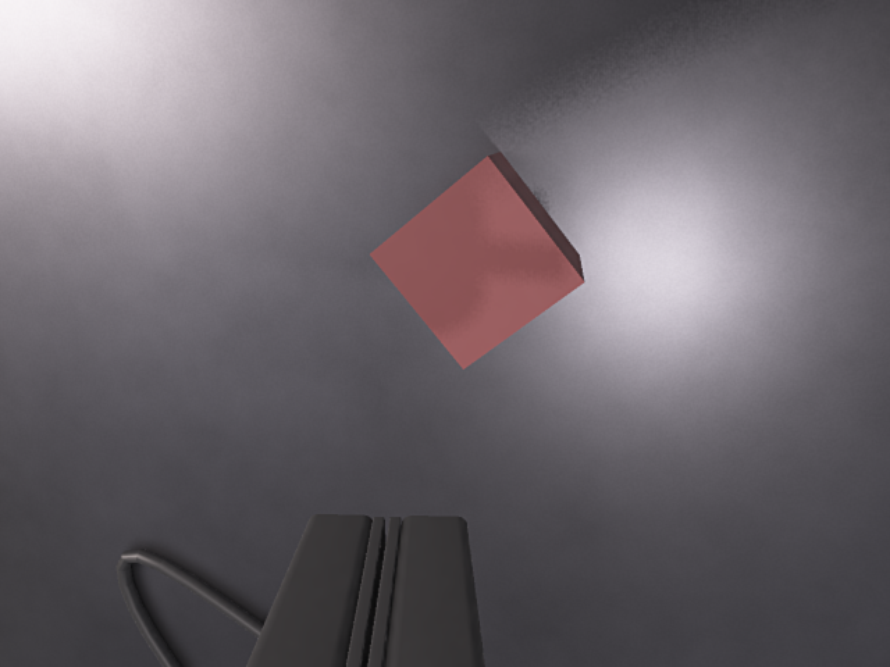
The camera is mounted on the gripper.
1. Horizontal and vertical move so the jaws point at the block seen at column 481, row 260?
Move the gripper 0.016 metres right and 0.014 metres up.
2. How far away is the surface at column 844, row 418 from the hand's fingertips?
0.191 metres in a straight line.
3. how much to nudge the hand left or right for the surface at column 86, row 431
Close to 0.146 metres left.
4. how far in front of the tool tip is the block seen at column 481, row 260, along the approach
Around 0.101 metres forward.
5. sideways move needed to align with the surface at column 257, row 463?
Should be 0.071 metres left.
